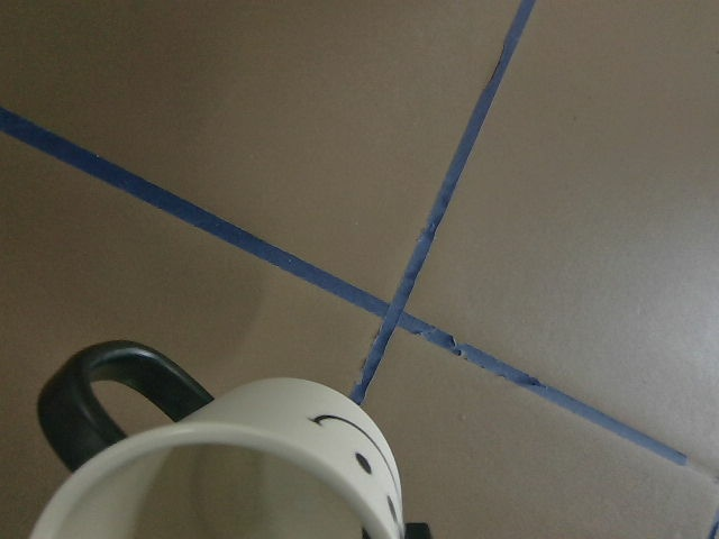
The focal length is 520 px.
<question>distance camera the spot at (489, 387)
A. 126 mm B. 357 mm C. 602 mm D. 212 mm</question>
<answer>B</answer>
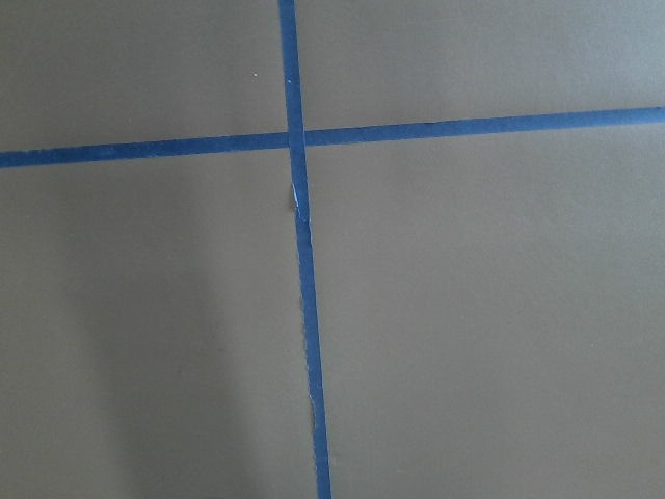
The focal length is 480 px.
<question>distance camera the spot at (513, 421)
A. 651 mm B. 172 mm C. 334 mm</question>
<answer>C</answer>
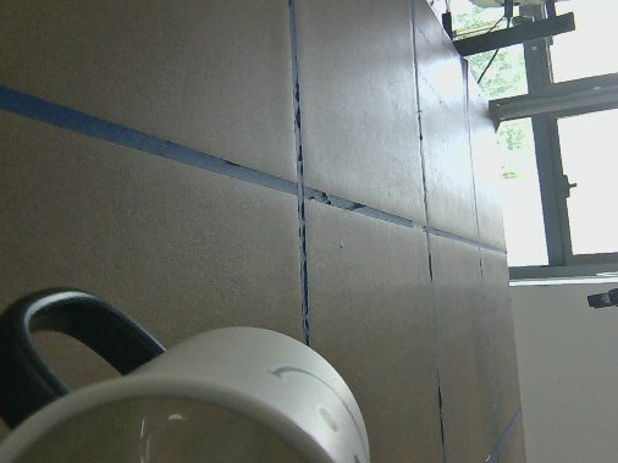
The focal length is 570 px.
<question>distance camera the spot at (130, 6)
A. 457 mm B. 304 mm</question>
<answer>B</answer>
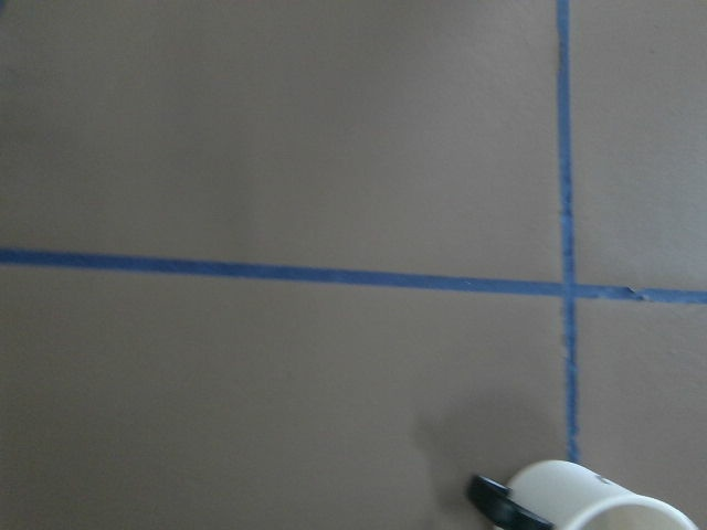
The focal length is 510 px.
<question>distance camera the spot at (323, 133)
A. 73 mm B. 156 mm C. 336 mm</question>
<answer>C</answer>
